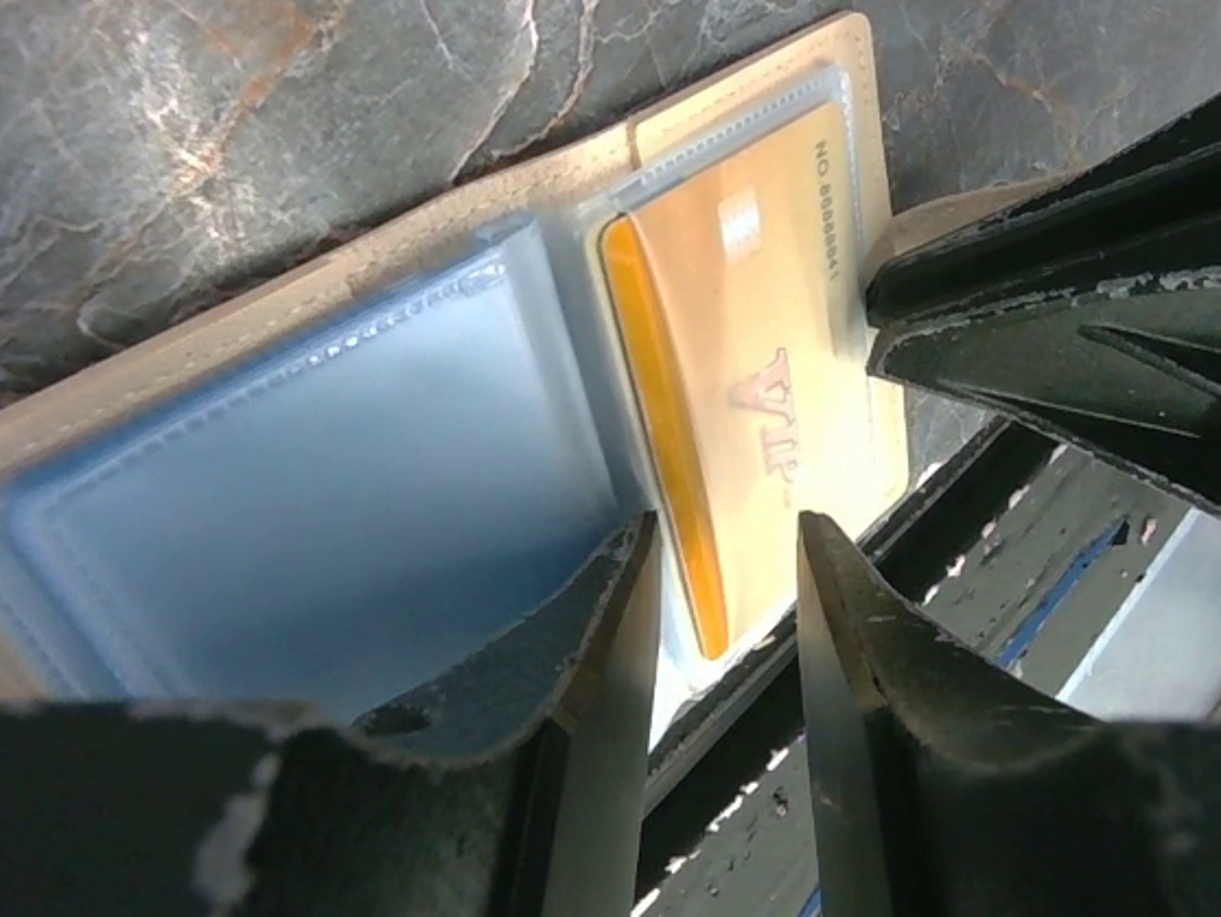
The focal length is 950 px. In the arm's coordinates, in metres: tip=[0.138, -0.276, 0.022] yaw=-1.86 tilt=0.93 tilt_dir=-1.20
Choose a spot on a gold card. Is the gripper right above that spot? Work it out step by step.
Gold card: at (734, 252)
Going straight down, the gripper lands at: (683, 516)
Error right in the picture ≈ 0.011 m
Error up in the picture ≈ 0.042 m
Picture right, in the arm's axes = (cos(yaw), sin(yaw)) = (cos(-1.86), sin(-1.86)) = (-0.285, -0.958)
Picture up, in the arm's axes = (-sin(yaw), cos(yaw)) = (0.958, -0.285)
Move = error right × picture right + error up × picture up = 0.011 × (-0.285, -0.958) + 0.042 × (0.958, -0.285) = (0.037, -0.023) m
New position = tip + move = (0.138, -0.276) + (0.037, -0.023) = (0.175, -0.299) m
Length of the move = √(0.037² + (-0.023)²) = 0.044 m
Lined up (within 0.02 m)? 0.044 ≥ 0.02, so no
